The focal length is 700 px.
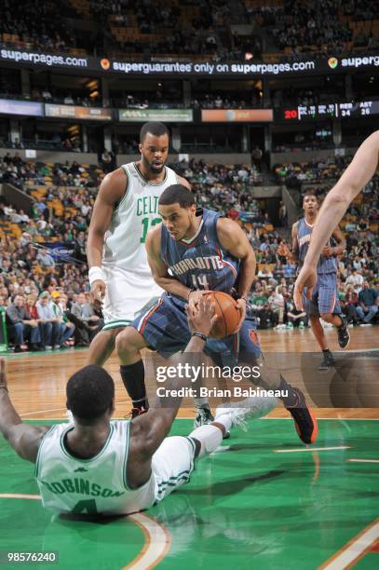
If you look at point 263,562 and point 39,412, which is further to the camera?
point 39,412

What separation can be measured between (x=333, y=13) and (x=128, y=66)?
12232 mm

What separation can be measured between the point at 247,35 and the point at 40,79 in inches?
452

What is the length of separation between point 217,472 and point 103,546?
127cm

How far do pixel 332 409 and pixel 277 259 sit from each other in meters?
18.1

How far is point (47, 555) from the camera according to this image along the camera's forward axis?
8.40ft

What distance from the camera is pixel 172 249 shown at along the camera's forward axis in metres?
4.47

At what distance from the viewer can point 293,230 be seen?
8.12 meters

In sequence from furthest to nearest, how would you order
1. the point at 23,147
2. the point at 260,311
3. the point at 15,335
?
the point at 23,147, the point at 260,311, the point at 15,335

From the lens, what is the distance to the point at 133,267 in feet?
16.8

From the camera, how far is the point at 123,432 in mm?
2812

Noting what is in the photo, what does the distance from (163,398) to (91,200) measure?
77.9 ft

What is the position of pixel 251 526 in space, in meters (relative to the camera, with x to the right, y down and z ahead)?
(0.25, 0.98, 2.85)

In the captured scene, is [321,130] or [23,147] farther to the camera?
[321,130]

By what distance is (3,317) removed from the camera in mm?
13242

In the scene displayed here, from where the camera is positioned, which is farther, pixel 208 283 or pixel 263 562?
pixel 208 283

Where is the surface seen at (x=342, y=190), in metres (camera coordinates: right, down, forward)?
(0.49, -0.30, 2.23)

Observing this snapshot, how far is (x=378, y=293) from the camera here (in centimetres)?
1908

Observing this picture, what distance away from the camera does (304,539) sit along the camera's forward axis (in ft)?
8.68

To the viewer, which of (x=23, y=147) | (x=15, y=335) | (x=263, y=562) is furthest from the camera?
(x=23, y=147)

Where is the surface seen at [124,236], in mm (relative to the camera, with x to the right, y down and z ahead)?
(-477, -357, 5121)

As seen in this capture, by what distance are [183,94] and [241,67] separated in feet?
11.1

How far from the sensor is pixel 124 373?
15.2 ft
